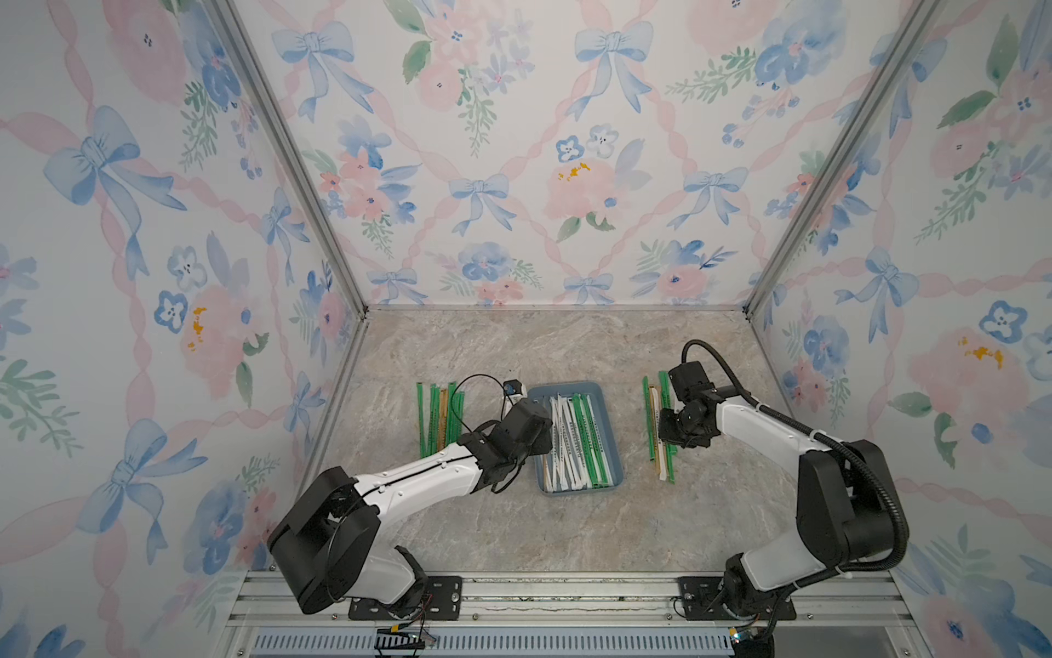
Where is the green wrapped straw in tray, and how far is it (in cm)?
(582, 409), 100.5 cm
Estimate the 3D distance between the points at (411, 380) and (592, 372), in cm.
47.7
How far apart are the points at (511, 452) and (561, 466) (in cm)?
29.2
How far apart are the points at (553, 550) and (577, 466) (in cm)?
18.0
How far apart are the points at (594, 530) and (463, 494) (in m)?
0.373
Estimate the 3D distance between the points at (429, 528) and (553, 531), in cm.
25.3
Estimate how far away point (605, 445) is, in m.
0.958
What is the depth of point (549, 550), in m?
0.815
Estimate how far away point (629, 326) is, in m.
1.198
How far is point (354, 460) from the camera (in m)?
0.932
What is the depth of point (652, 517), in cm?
85.7
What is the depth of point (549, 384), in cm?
106.3
